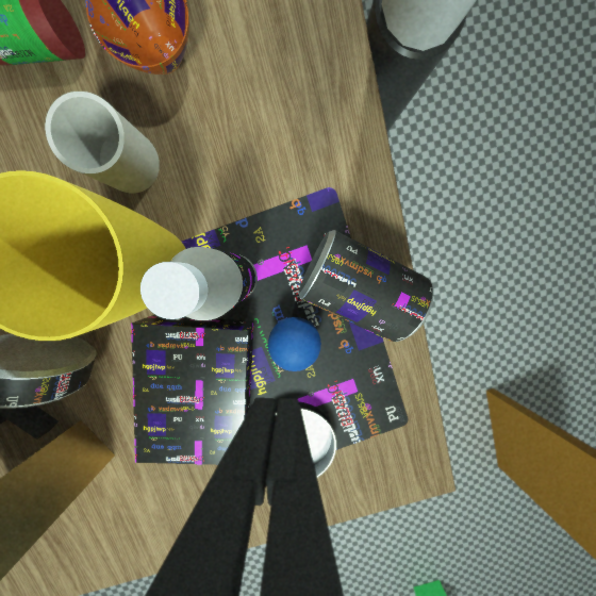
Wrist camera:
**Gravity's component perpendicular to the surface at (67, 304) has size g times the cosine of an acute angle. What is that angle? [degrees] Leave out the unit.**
86

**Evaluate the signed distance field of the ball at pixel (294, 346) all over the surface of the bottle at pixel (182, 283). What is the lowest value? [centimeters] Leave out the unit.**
4

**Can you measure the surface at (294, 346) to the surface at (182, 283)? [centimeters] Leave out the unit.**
12

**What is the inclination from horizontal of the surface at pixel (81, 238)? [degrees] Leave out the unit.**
83

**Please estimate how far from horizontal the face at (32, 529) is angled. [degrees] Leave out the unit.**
90

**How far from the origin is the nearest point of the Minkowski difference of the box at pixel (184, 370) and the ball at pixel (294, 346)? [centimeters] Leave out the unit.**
2

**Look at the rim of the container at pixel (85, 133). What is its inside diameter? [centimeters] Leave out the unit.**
5

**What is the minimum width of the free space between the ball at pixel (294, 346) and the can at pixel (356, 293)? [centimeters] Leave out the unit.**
2

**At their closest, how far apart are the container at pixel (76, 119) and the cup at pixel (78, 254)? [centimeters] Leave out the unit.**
3

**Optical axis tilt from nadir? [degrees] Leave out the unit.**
8

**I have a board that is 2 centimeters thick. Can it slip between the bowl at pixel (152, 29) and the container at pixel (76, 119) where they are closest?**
yep

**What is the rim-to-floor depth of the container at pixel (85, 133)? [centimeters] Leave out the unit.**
5

